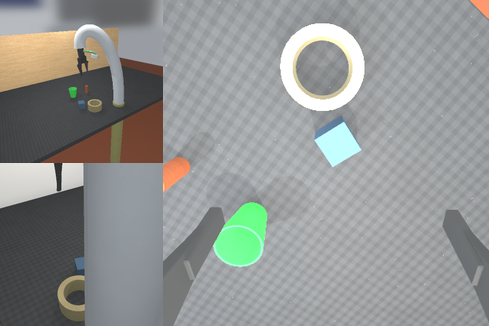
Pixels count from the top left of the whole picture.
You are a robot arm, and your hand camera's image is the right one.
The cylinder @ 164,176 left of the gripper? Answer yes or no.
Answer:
Yes.
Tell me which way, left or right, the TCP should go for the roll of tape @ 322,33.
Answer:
My answer: left.
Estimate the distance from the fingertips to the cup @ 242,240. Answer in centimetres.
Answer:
33.5 centimetres from the fingertips.
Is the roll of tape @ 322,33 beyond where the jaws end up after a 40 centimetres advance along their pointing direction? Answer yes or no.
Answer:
No.
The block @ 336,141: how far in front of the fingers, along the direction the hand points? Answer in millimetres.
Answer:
About 220 millimetres along the axis.
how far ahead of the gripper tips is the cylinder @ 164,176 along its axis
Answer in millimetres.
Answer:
Something like 185 millimetres.
